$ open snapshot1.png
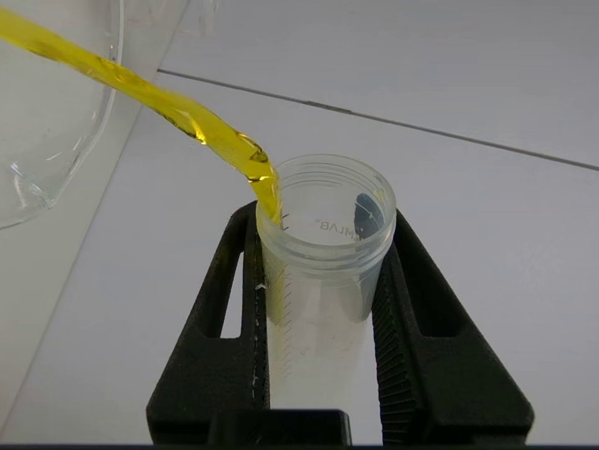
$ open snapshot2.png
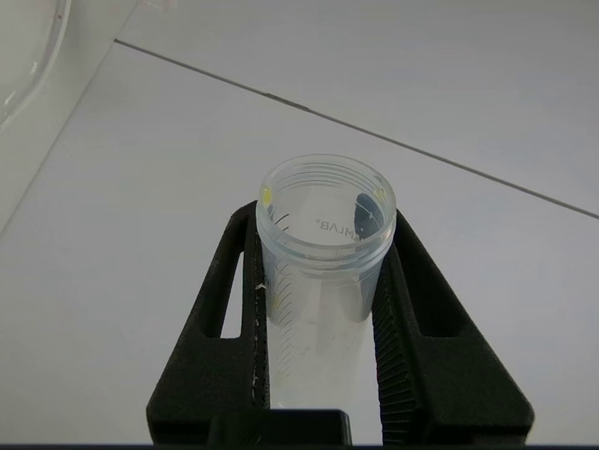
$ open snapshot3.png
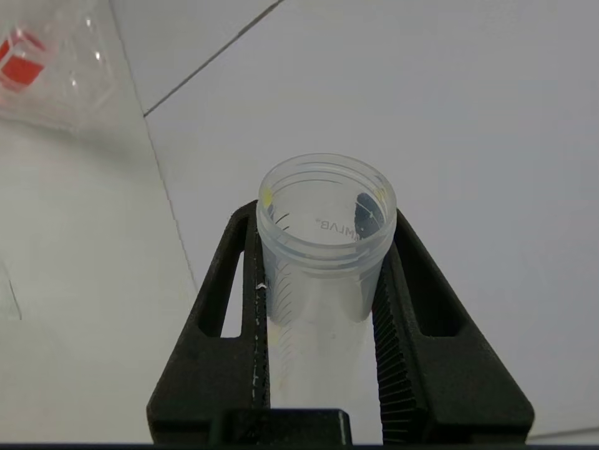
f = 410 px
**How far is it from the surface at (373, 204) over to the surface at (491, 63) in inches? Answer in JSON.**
{"estimate_in": 7.8}

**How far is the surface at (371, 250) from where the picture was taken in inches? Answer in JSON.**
{"estimate_in": 5.2}

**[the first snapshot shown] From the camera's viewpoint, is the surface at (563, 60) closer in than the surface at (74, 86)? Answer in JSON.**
{"estimate": false}

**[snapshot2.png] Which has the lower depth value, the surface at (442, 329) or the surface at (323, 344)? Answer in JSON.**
{"estimate": "surface at (442, 329)"}

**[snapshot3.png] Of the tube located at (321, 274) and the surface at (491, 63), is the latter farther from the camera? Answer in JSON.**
{"estimate": true}

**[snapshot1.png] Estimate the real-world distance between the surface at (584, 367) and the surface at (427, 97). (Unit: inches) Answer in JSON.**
{"estimate_in": 10.7}

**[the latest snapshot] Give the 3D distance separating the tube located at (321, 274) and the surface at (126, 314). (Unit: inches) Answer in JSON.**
{"estimate_in": 10.5}

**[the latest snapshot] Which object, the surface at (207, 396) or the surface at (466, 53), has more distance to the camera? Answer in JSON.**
{"estimate": "surface at (466, 53)"}

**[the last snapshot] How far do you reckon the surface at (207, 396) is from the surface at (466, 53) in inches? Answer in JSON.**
{"estimate_in": 11.6}

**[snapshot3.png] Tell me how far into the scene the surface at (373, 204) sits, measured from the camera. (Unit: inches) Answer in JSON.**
{"estimate_in": 6.2}

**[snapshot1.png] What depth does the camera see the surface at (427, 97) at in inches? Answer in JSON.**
{"estimate_in": 16.2}

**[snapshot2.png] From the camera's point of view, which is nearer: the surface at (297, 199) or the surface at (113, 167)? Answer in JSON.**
{"estimate": "surface at (297, 199)"}

